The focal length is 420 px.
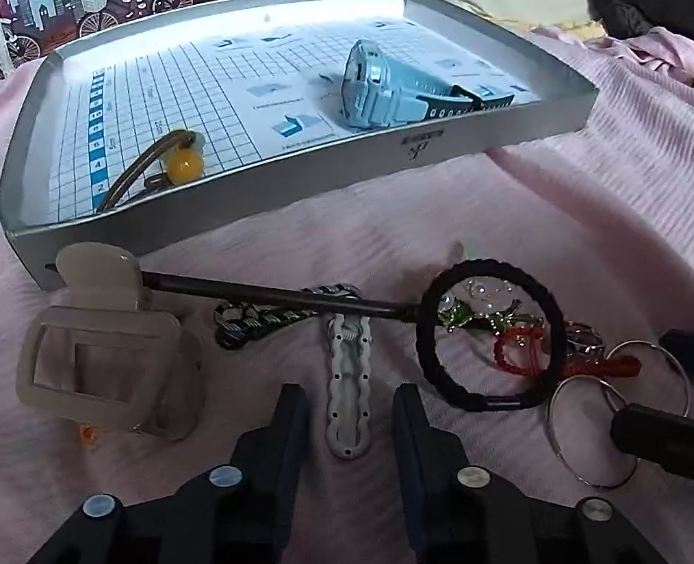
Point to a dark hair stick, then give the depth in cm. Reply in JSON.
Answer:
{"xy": [274, 297], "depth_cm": 13.9}

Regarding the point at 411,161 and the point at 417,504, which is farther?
the point at 411,161

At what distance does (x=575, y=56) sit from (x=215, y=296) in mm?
400

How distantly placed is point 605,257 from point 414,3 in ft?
1.08

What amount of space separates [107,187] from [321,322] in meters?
0.13

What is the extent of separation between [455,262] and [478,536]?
0.390ft

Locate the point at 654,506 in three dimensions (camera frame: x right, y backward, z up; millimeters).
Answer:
(104, -98, -75)

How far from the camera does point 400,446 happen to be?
3.79 inches

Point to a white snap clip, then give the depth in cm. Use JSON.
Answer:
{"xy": [350, 395], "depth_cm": 12.6}

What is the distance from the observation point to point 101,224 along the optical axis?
0.435 feet

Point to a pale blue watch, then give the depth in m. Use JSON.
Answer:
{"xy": [378, 84], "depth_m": 0.191}

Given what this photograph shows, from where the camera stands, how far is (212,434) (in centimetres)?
11.5

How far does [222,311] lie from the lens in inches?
5.55

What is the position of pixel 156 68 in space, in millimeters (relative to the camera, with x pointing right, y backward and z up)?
(-142, -262, 160)

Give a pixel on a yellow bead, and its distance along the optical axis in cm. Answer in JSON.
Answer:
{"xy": [181, 163], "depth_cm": 17.5}

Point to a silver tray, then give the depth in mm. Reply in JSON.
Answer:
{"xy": [274, 197], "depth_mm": 168}

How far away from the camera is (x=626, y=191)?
0.669ft

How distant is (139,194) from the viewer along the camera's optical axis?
178mm

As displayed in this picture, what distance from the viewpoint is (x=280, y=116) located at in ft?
0.73

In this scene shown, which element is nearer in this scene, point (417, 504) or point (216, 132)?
point (417, 504)

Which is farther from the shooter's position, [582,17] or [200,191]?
[582,17]

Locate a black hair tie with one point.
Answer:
(487, 334)

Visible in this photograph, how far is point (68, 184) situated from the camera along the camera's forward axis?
0.18 m
